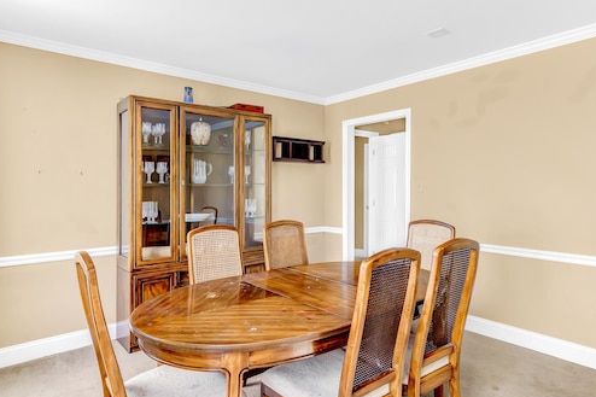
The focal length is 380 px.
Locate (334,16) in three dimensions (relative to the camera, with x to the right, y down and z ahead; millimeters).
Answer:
(250, -1241, 2661)

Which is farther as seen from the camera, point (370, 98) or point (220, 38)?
point (370, 98)

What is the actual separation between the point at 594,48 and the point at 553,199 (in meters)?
1.13

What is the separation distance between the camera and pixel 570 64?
299 centimetres

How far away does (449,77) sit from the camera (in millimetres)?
3709

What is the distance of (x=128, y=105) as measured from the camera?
10.1 feet

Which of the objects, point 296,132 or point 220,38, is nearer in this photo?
point 220,38

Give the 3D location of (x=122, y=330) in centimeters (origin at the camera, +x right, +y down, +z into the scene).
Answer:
(-148, 111, 319)

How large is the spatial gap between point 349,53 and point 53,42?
2.39 metres

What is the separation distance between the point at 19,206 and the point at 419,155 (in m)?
3.58

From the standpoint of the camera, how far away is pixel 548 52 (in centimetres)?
310

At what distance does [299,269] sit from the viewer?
2.63 metres

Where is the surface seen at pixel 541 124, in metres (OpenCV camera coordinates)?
(1.96, -0.59, 3.14)

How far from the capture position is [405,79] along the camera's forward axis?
13.3 ft

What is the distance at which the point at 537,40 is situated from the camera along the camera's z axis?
3.10m

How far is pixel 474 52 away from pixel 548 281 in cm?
201

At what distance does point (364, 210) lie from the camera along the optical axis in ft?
20.8

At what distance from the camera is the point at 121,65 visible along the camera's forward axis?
3392 mm

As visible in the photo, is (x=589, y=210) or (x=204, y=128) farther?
(x=204, y=128)

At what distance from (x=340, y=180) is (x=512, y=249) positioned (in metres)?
2.11

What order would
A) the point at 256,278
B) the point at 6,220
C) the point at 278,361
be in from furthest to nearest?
1. the point at 6,220
2. the point at 256,278
3. the point at 278,361

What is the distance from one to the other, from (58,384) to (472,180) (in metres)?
3.68

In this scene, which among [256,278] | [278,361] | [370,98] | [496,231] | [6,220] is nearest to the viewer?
[278,361]
